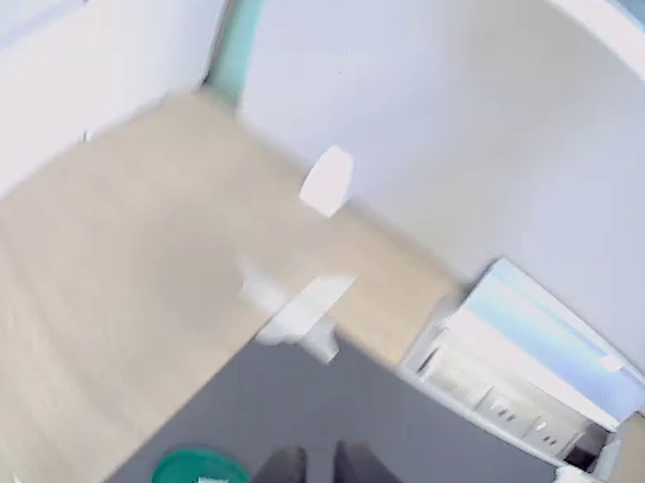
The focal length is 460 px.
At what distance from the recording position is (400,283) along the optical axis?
46.8cm

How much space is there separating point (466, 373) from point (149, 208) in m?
0.406

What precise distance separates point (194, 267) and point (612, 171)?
39.0 centimetres

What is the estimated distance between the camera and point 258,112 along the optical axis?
1.675 ft

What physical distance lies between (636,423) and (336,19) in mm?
637

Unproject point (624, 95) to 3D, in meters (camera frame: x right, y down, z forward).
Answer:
(0.236, -0.110, 0.250)

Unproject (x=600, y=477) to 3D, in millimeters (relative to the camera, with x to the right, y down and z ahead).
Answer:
(336, 303, 330)

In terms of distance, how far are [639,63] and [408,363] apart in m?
0.352

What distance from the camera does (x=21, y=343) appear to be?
0.300 meters

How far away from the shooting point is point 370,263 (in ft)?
1.559

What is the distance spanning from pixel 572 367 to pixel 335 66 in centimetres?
41.1

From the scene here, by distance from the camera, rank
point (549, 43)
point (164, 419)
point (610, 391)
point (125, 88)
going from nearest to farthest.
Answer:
point (549, 43) < point (164, 419) < point (610, 391) < point (125, 88)

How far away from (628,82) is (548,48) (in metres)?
0.077

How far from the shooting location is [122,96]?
48.3 centimetres

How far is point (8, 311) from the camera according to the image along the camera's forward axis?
31.2 centimetres

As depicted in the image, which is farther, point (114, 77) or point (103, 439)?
point (114, 77)

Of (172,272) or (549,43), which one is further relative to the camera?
(172,272)

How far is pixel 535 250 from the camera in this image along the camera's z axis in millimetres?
389

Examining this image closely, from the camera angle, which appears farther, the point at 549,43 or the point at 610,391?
the point at 610,391

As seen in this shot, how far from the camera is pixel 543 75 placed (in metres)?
0.294

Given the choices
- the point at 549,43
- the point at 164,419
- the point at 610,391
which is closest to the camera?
the point at 549,43

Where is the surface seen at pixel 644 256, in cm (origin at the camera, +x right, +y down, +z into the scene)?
(29.8, 2.0, 30.7)

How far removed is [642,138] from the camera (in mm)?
258
